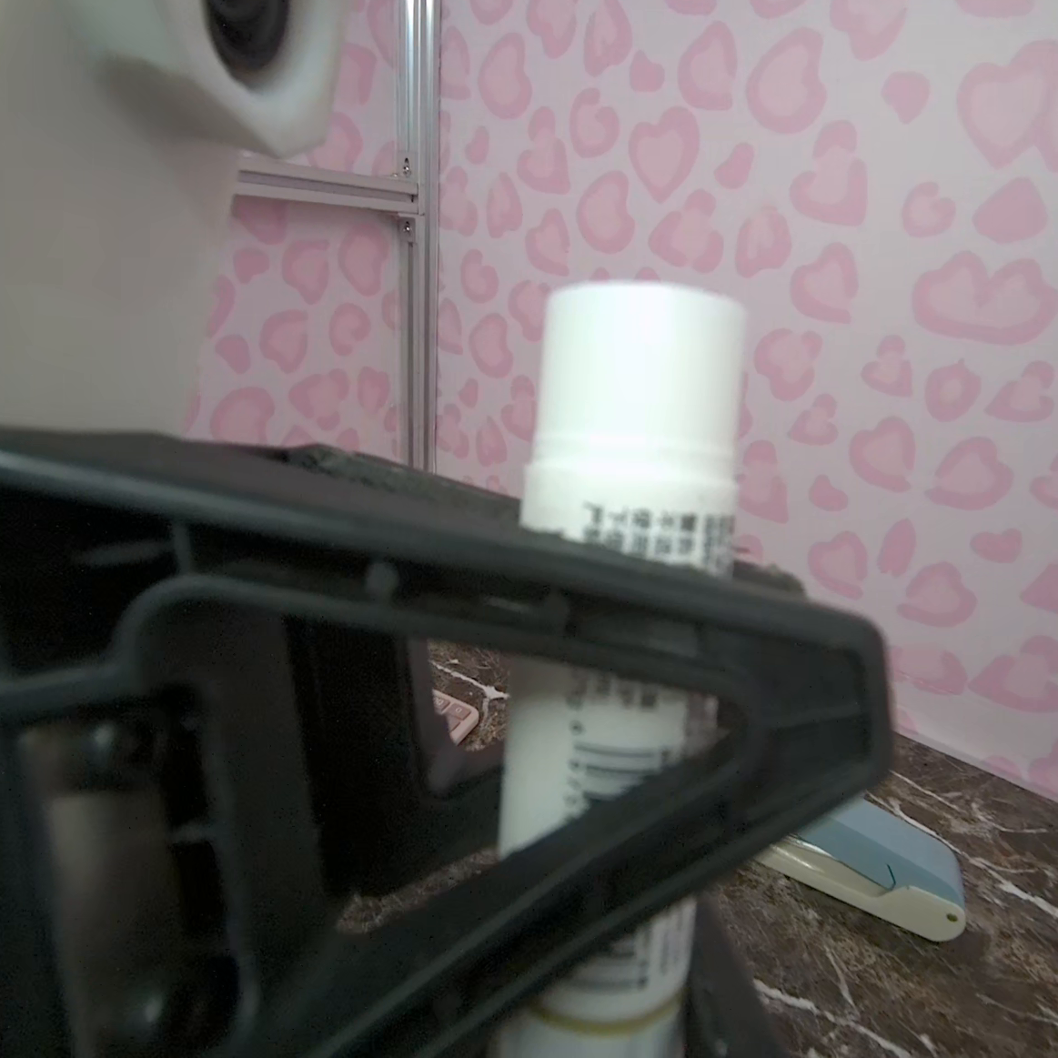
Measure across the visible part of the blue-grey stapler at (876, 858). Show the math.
True size ~ 6.3 cm
Edge pixels: (855, 906), (895, 817)
Size in the image = sqrt((895 - 855)**2 + (906 - 817)**2) = 98 px
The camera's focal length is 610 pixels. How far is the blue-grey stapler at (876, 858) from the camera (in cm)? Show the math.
Distance from the camera = focal length * true size / size in the image = 610 * 6.3 / 98 = 39.2 cm
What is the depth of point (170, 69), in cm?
6.9
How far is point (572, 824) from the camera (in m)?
0.060
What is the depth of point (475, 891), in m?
0.059
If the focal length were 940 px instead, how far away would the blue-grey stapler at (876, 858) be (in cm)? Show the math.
Distance from the camera = focal length * true size / size in the image = 940 * 6.3 / 98 = 60.4 cm
